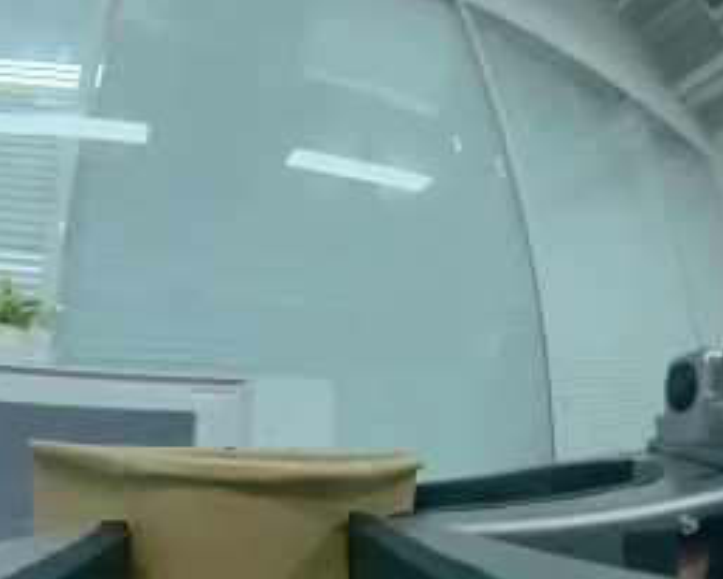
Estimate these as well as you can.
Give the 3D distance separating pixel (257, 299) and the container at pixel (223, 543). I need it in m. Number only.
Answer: 0.658
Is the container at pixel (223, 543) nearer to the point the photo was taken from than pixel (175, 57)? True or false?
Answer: True.
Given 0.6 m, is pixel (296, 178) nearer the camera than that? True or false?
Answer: False.
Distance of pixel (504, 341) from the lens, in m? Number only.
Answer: 0.988
